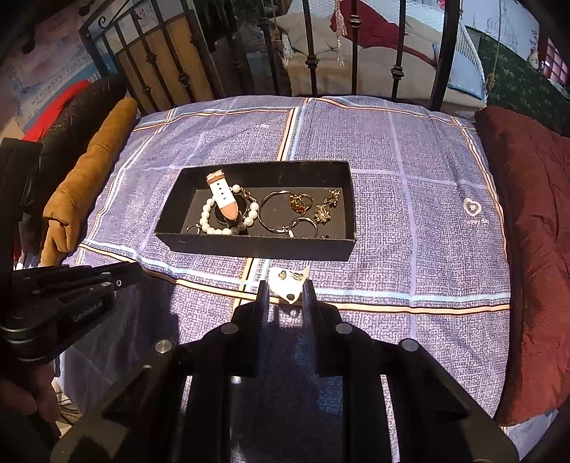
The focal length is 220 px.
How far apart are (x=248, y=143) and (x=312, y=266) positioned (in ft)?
0.681

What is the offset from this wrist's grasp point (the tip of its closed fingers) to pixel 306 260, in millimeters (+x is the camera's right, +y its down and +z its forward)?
(21, -7, 80)

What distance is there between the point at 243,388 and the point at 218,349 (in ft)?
0.401

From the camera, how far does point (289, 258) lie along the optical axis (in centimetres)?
21.0

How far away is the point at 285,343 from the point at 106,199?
38.5 cm

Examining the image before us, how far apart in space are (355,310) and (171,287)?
0.606 feet

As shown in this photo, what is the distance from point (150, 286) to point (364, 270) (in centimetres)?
22.6

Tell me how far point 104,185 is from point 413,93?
3.876ft

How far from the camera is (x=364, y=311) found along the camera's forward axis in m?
0.173

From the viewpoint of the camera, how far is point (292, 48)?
86.8 cm

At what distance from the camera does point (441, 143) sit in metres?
0.255

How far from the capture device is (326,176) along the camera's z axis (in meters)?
0.235

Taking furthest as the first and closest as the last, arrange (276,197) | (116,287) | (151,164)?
(151,164), (276,197), (116,287)

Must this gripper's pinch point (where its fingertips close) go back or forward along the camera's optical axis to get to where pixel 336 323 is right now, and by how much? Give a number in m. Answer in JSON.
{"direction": "back", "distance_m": 0.045}

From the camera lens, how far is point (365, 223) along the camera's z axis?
22.0 cm

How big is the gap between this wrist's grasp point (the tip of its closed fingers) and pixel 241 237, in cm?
7.3

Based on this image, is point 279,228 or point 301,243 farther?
point 279,228

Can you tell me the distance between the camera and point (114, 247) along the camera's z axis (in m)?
0.239

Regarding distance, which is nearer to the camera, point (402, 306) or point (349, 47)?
point (402, 306)

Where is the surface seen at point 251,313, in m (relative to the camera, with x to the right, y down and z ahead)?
(-0.015, 0.038, 0.093)

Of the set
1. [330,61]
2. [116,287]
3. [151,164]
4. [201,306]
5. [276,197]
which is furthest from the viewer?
[330,61]

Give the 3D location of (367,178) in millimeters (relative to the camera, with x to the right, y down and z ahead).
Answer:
(101, -63, 248)

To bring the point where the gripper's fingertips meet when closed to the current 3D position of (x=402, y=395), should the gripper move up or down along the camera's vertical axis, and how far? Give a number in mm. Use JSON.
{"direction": "down", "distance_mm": 20}

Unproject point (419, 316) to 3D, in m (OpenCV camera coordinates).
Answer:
(0.124, 0.079, 0.162)

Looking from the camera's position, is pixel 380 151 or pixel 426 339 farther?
pixel 380 151

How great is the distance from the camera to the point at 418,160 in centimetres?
25.2

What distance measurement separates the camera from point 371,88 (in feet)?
2.620
